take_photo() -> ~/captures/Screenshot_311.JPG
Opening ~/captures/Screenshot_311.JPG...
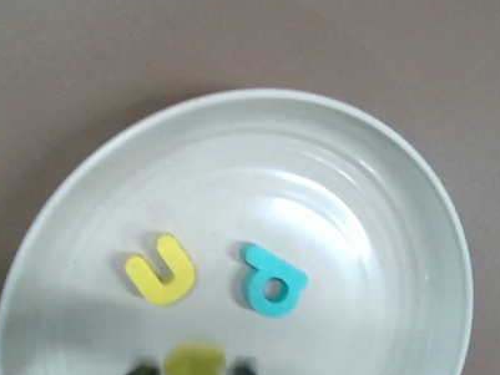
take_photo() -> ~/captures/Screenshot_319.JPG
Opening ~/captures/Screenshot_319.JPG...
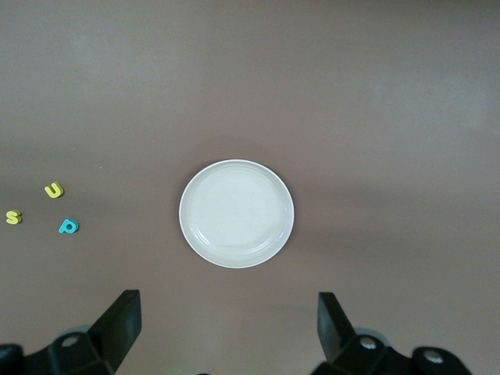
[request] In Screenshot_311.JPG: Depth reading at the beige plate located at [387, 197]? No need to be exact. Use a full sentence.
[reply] The distance from the camera to the beige plate located at [387, 197] comes out to 0.21 m.
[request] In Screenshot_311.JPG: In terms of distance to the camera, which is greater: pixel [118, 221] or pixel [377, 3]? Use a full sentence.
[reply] Between pixel [377, 3] and pixel [118, 221], the one that lies farther from the camera is pixel [377, 3].
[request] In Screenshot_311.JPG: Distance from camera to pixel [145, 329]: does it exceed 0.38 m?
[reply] Nope.
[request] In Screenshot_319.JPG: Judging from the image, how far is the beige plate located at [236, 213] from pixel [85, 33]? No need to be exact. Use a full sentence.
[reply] The beige plate located at [236, 213] and pixel [85, 33] sit about 0.38 m from each other.
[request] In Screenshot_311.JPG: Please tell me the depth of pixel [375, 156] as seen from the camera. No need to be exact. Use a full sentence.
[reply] Pixel [375, 156] is at a depth of 0.20 m.
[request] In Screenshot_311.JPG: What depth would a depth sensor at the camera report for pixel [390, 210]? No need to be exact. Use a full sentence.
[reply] Relative to the camera, pixel [390, 210] sits at a depth of 0.22 m.
